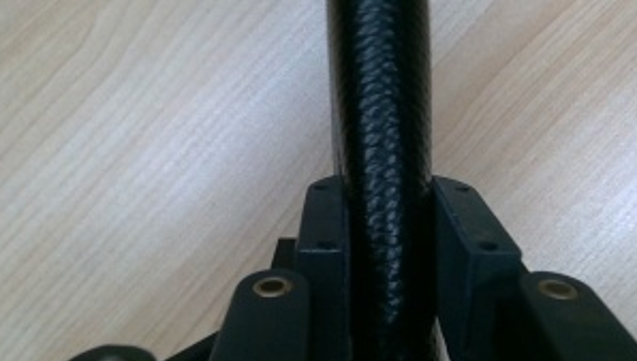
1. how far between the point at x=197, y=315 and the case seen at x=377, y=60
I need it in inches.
5.2
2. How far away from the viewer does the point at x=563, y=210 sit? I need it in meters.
0.165
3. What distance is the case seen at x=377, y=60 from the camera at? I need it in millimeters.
95
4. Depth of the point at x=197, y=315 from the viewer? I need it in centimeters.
18.3
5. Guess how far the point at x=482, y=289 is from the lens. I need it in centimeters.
7.6
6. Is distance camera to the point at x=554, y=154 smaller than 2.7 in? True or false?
false
